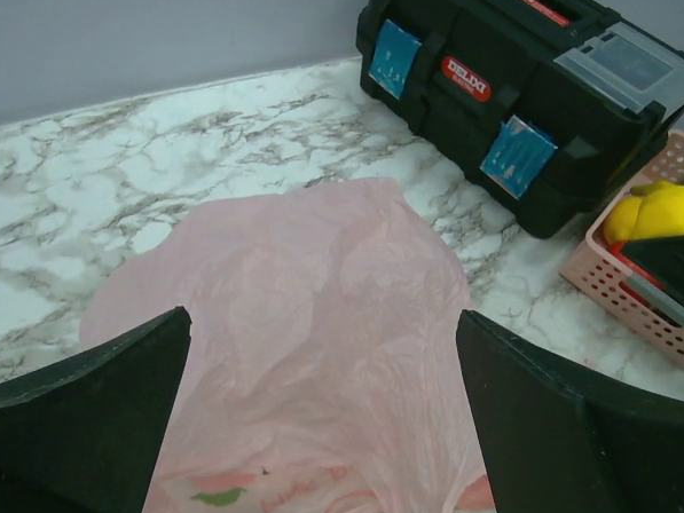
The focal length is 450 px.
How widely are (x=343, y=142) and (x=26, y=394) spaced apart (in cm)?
62.8

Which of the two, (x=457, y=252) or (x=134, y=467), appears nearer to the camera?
(x=134, y=467)

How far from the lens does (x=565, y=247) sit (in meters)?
0.612

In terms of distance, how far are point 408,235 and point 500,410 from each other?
1.009ft

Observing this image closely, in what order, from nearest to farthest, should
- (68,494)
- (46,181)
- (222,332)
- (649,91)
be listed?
1. (68,494)
2. (222,332)
3. (649,91)
4. (46,181)

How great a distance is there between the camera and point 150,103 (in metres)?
0.675

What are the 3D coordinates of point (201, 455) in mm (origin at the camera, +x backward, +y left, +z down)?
(-296, 95, 133)

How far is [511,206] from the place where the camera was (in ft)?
2.025

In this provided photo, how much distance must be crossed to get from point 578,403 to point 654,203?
0.353m

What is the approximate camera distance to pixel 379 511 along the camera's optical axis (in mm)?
392

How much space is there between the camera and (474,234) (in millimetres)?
609

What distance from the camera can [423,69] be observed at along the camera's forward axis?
583 mm

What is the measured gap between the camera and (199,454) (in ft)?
0.969

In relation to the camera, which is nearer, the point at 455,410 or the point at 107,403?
the point at 107,403

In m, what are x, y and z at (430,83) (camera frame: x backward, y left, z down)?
(-0.592, -0.116, -0.228)

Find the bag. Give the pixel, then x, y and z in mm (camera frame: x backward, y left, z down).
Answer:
[315, 250], at (-359, 21, -5)

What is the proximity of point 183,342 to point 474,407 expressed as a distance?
94 millimetres

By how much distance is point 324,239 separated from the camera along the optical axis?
0.367 meters
